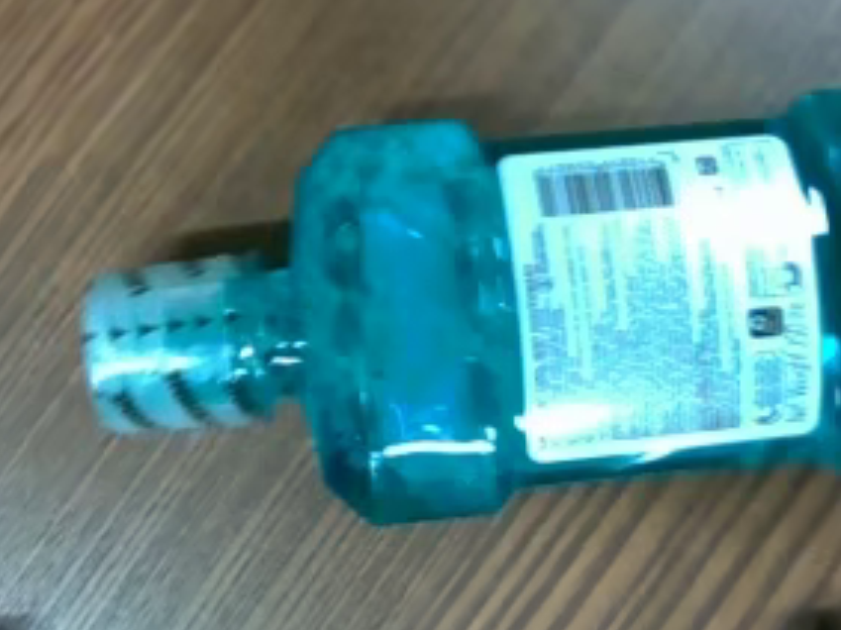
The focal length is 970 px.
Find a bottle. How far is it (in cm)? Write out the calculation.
Pixel: (607, 304)
Edges: (527, 139), (563, 482)
Size in the image = sqrt((563 - 527)**2 + (482 - 139)**2) = 345 px
Real size ~ 6.4 cm
Depth = focal length * real size / size in the image = 970 * 6.4 / 345 = 18.0 cm
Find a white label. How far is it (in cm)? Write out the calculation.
Pixel: (667, 230)
Edges: (657, 143), (683, 448)
Size in the image = sqrt((683 - 657)**2 + (448 - 143)**2) = 306 px
Real size ~ 5.6 cm
Depth = focal length * real size / size in the image = 970 * 5.6 / 306 = 17.8 cm
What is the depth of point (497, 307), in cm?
16.9
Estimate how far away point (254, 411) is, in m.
0.179
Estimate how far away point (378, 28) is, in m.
0.209
